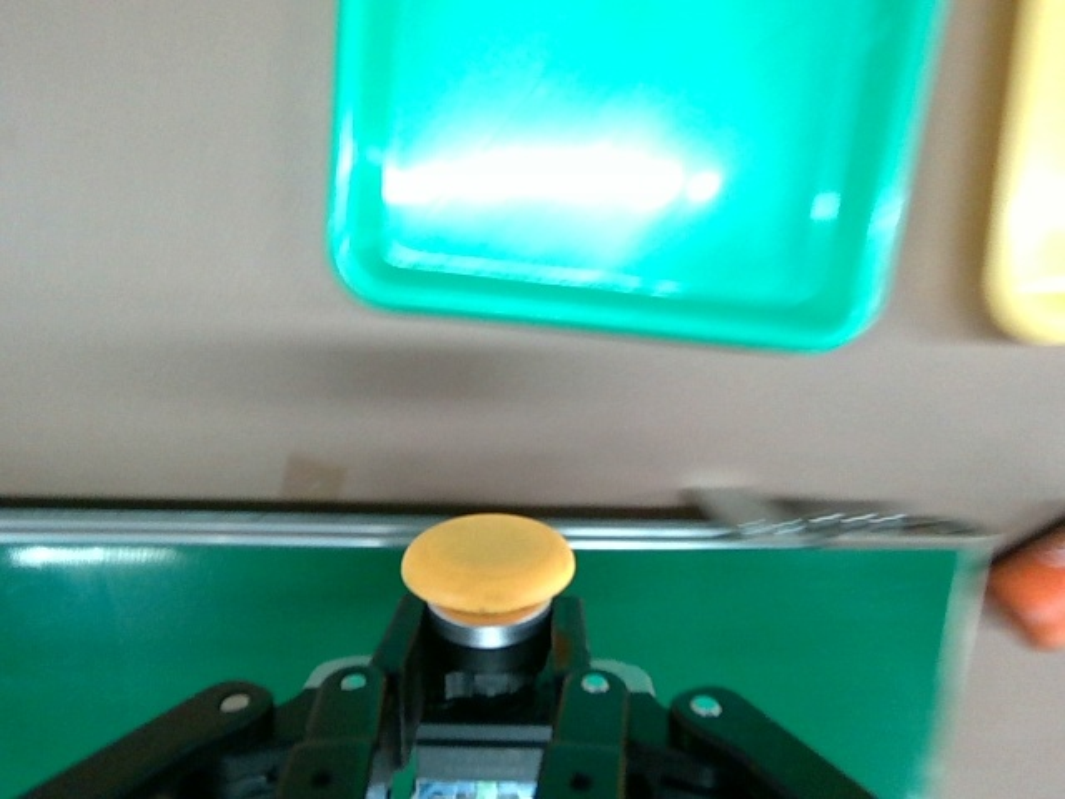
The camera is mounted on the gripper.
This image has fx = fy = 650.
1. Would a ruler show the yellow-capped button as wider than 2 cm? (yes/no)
Yes.
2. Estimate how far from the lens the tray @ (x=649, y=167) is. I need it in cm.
30.2 cm.
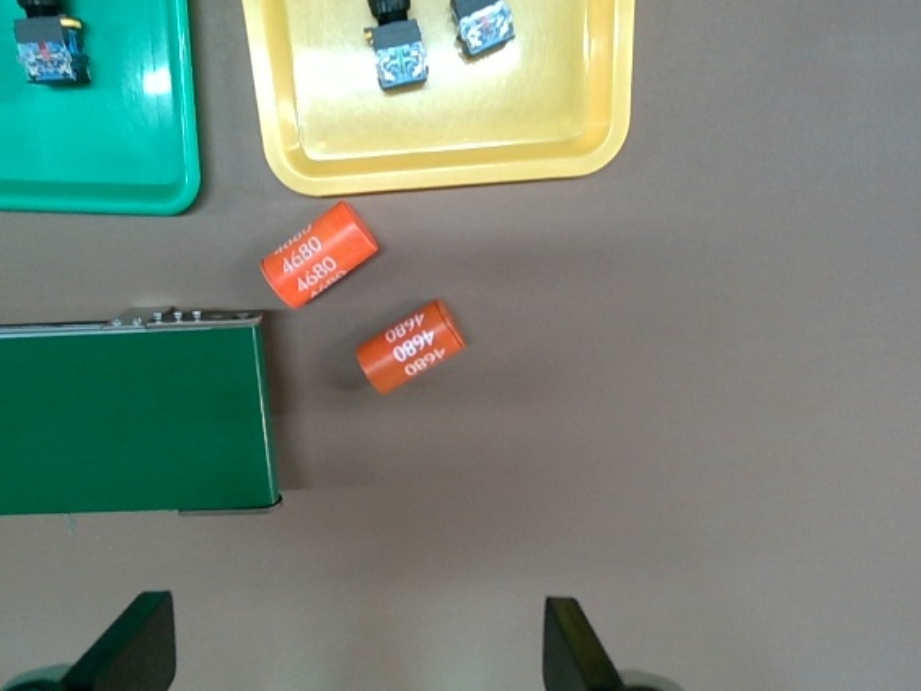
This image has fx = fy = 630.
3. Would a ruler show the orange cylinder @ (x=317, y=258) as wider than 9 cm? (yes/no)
No.
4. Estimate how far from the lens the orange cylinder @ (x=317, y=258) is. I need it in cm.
47.7 cm.
